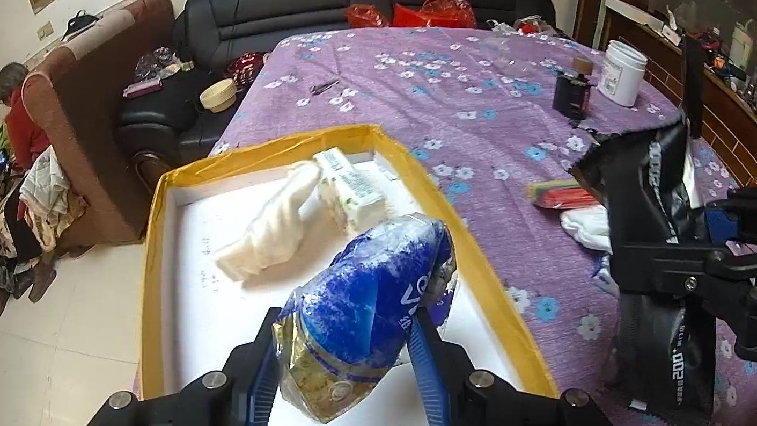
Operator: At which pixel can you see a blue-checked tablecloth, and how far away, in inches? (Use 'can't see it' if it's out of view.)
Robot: can't see it
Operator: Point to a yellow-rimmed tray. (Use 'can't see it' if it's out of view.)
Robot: <156, 255>
